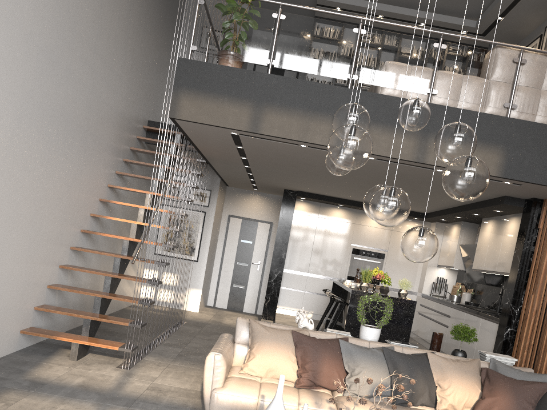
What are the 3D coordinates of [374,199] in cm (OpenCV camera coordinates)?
(58, -3, 293)

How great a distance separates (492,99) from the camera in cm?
535

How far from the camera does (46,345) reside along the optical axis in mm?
5490

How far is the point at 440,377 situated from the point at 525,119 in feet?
9.37

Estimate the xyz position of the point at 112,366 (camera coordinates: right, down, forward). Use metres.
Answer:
(-1.70, 1.69, 5.09)

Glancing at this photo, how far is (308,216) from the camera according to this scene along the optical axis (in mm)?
9926

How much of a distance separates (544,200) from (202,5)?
4371mm

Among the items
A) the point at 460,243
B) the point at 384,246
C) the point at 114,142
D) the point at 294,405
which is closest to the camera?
the point at 294,405

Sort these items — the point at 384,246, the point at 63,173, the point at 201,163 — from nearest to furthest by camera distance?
the point at 63,173 < the point at 201,163 < the point at 384,246

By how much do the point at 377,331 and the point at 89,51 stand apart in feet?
14.7

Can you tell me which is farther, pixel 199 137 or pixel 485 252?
pixel 485 252

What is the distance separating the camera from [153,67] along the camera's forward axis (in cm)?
860

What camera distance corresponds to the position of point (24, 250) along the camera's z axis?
5031 millimetres

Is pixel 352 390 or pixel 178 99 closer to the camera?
pixel 352 390

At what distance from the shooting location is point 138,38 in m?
7.69

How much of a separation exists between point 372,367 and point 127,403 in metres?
2.17

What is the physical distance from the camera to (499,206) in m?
6.42

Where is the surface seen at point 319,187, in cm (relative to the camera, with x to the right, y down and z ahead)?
(77, -29, 846)

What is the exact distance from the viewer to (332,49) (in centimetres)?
540

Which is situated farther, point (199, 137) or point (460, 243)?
point (460, 243)

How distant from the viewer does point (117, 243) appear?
25.9 feet

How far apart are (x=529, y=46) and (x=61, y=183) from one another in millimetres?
7548

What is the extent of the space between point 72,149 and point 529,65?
4994 mm
